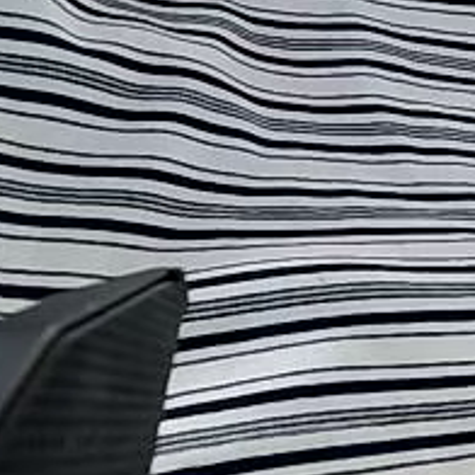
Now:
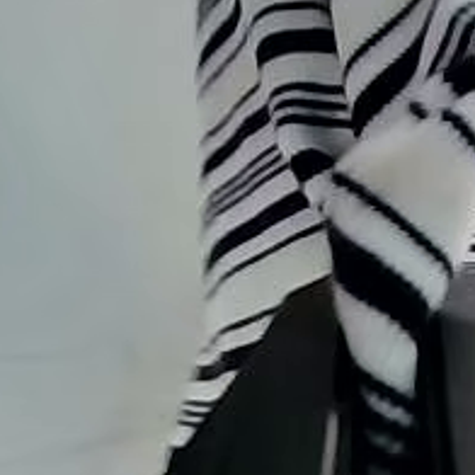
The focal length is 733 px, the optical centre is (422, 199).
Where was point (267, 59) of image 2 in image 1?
moved
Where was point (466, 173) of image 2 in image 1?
moved
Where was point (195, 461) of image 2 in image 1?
on the gripper
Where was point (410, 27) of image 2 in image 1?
moved
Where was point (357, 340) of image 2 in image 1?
moved
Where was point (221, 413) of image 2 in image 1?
on the gripper
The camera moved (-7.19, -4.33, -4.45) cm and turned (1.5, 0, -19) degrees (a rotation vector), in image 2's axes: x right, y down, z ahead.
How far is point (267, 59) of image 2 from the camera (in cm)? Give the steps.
Same point in image 1: it moved, so can't triangulate
Depth by eye ≈ 11.1 cm
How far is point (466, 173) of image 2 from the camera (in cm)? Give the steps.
Same point in image 1: it moved, so can't triangulate
Depth by eye ≈ 7.5 cm
